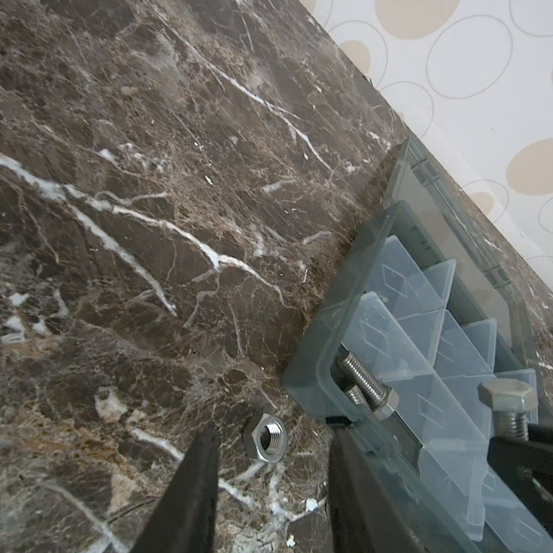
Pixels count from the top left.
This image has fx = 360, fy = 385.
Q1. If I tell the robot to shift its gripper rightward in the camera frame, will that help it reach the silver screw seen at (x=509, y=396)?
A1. yes

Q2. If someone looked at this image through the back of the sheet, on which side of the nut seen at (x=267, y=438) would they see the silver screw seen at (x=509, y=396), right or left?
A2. left

